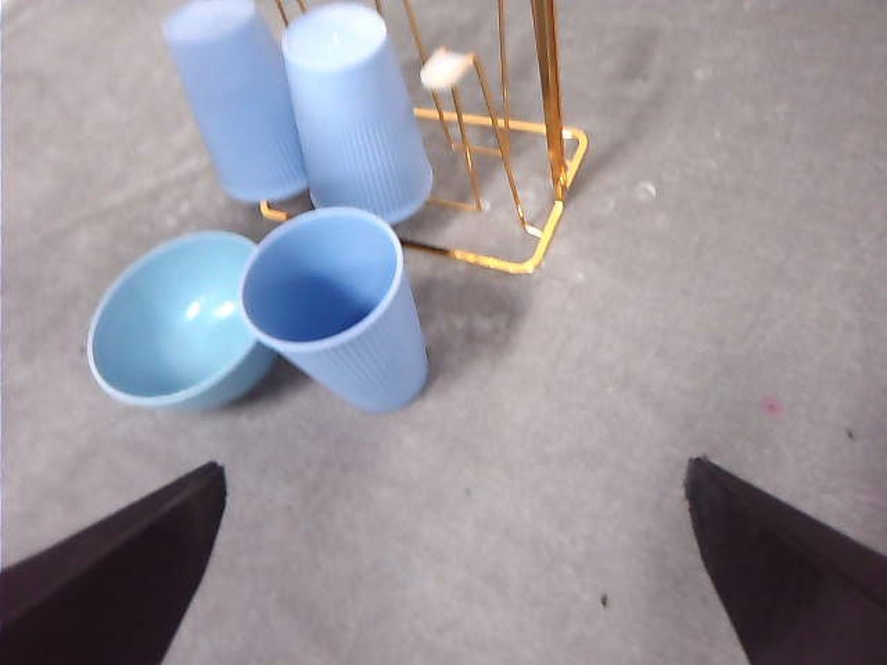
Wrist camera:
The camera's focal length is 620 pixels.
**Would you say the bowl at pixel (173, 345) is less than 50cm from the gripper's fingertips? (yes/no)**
Yes

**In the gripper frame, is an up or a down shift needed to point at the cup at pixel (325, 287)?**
Move the gripper down.

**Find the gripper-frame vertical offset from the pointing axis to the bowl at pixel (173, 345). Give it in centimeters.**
The gripper should go 8.6cm down.

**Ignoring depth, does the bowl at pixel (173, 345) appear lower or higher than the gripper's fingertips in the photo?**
In the photo, the bowl at pixel (173, 345) appears higher than the gripper's fingertips.

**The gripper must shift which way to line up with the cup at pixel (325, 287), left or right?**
Going by the photo, left.

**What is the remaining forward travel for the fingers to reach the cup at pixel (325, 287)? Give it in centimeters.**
22.7cm ahead.

